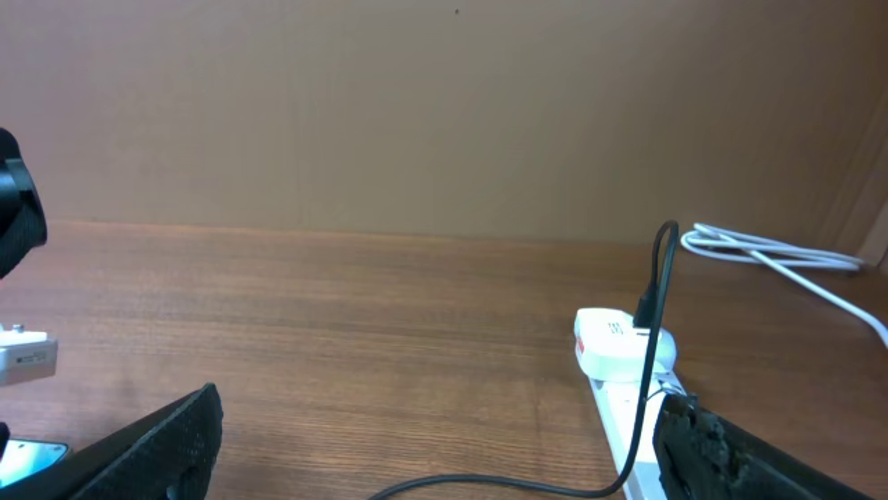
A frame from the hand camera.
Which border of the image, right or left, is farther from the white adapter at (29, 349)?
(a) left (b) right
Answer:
b
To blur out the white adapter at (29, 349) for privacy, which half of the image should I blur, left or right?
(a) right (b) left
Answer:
b
